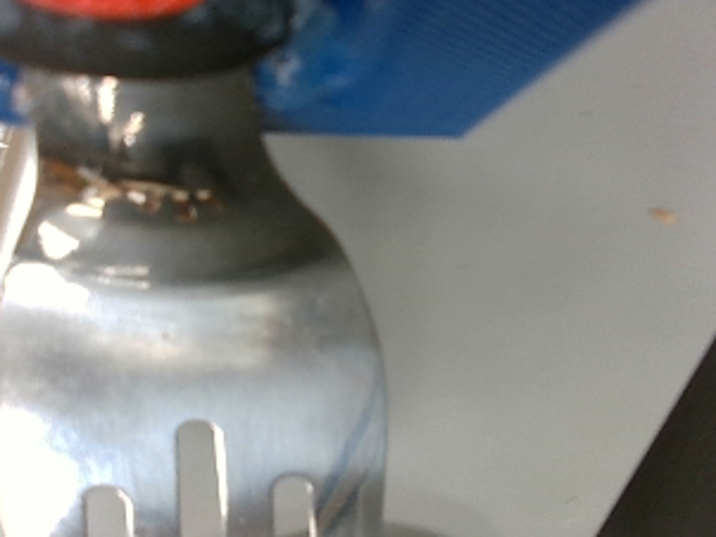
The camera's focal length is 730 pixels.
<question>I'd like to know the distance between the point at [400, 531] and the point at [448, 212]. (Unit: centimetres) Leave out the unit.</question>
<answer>9.3</answer>
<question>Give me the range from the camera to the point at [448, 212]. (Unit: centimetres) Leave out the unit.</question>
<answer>17.5</answer>
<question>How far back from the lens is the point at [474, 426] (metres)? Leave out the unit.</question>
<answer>0.200</answer>
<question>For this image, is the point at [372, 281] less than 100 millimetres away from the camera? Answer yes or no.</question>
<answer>No</answer>
